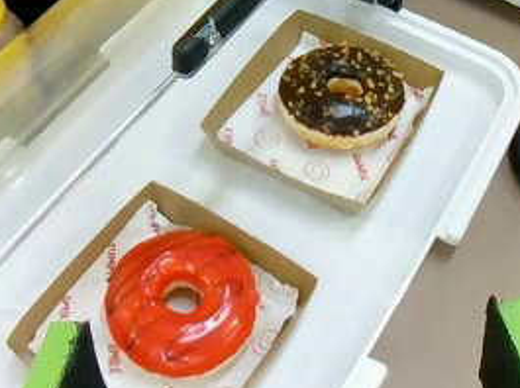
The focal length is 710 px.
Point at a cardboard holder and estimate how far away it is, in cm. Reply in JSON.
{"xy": [420, 73], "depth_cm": 53.9}
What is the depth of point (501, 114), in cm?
51.5
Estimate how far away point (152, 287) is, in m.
0.405
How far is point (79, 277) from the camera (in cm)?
43.0
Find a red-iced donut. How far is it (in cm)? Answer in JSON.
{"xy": [171, 341], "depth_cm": 38.4}
